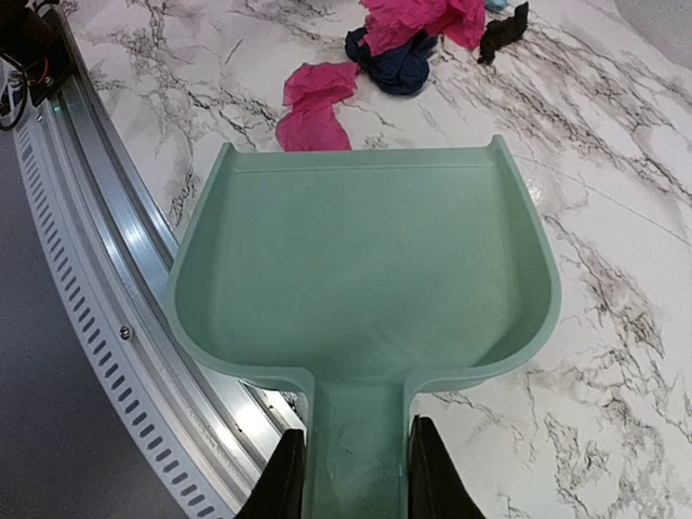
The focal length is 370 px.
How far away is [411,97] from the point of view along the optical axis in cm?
23.9

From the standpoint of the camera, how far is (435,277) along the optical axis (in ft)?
0.48

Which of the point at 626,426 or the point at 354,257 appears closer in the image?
the point at 354,257

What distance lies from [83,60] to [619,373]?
0.56 metres

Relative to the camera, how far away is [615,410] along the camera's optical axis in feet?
0.60

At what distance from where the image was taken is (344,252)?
0.509ft

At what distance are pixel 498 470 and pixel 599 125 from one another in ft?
0.81

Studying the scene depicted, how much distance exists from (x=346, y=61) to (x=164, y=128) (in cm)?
15.2

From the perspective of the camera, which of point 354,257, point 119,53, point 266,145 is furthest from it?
point 119,53

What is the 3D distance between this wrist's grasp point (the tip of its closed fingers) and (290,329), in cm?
5.6

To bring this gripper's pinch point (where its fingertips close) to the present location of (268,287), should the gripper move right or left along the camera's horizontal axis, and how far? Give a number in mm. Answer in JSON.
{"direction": "left", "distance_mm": 29}

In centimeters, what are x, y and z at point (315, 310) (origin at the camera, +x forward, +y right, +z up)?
(14.3, -0.9, -2.1)

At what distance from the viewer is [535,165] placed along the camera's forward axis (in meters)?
0.22

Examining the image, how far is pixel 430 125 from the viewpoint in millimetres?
233

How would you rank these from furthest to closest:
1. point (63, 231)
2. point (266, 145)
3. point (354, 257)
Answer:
point (63, 231), point (266, 145), point (354, 257)

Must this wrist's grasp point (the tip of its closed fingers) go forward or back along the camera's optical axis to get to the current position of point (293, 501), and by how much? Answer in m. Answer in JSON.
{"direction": "back", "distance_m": 0.021}

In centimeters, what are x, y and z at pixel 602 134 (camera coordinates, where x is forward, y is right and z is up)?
(21.4, 19.3, 8.9)

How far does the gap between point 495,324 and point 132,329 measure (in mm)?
240

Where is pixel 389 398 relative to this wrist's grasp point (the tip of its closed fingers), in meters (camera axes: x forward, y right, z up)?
(0.003, 0.013, 0.013)

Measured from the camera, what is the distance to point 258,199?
0.17 meters

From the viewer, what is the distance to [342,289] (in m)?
0.15

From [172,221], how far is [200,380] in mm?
113

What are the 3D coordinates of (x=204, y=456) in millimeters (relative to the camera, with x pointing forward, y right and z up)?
(222, -92, -138)

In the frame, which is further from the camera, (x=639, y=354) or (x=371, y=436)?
(x=639, y=354)

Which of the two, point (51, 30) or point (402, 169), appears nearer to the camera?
point (402, 169)

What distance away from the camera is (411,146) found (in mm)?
233

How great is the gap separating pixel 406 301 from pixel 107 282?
0.769ft
